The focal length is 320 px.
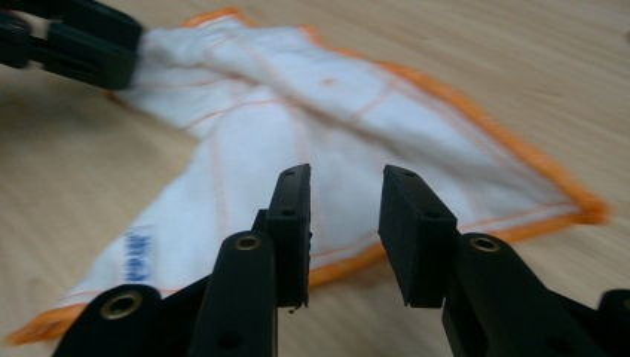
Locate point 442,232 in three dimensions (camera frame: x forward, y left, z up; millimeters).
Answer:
(72, -29, -12)

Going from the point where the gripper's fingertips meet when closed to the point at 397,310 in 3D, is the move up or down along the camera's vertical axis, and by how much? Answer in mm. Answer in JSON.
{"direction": "down", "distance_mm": 50}

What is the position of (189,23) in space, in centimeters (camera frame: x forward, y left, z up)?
(25.7, 10.0, 12.4)

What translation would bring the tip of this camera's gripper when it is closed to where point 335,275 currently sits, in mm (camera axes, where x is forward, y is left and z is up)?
(30, 0, -37)

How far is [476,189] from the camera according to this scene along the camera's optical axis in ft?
0.47

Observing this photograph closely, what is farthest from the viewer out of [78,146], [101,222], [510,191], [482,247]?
[78,146]

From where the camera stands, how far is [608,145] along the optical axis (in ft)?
0.61

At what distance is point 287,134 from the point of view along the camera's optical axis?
0.17 metres

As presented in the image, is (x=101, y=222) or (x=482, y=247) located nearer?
(x=482, y=247)

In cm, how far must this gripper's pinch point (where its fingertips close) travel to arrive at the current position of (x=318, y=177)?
4.4

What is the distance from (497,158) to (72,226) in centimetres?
20.5

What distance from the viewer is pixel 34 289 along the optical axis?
0.15 metres

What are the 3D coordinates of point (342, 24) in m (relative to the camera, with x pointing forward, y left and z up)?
(0.259, -0.023, 0.123)

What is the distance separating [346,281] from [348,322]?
0.02m

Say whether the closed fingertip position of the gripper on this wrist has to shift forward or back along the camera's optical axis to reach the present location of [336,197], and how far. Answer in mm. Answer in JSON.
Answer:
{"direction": "forward", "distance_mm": 36}

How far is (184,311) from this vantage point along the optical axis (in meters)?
0.06

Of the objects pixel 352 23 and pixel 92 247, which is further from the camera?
pixel 352 23

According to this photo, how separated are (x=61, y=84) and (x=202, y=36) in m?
0.11

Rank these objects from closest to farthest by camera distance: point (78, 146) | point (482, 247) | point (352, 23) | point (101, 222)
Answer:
point (482, 247)
point (101, 222)
point (78, 146)
point (352, 23)

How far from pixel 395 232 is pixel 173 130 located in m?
0.16

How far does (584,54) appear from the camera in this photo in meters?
0.23

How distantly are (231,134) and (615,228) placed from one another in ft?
0.65

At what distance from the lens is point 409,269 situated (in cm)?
7.6

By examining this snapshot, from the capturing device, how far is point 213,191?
0.15m

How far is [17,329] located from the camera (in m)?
0.14

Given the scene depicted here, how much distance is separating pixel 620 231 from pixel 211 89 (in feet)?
0.77
